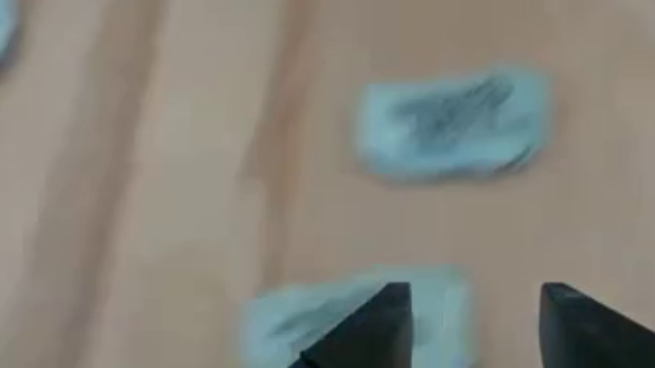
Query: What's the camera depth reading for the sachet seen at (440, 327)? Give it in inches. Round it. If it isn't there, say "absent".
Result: 6 in
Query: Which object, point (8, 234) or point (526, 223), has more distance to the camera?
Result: point (8, 234)
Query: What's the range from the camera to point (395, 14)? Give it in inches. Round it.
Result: 7 in
